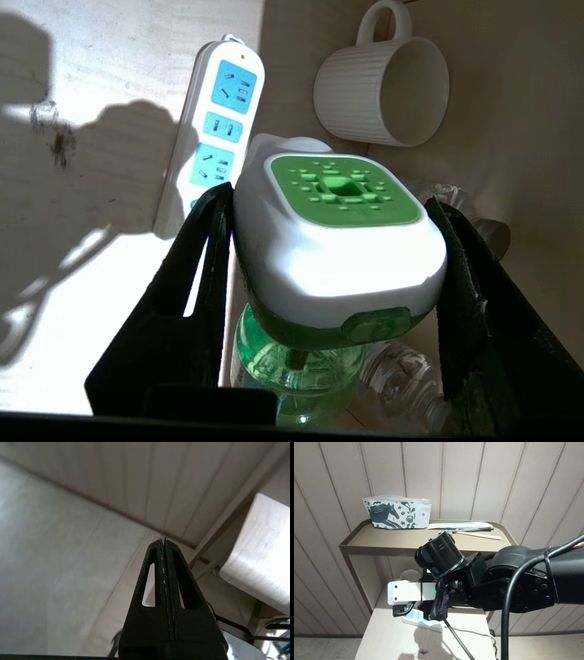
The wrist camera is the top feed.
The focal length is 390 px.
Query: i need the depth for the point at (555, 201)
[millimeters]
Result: It's 295 mm away.
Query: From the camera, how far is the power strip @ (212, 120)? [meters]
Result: I'd say 0.319 m.
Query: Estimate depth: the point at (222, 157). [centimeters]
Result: 33.1 cm, roughly.
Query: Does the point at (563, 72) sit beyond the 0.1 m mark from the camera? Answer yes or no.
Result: yes
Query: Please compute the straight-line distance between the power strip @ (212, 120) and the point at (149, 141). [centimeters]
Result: That's roughly 5.5 cm.
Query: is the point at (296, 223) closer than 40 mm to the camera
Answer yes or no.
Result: no
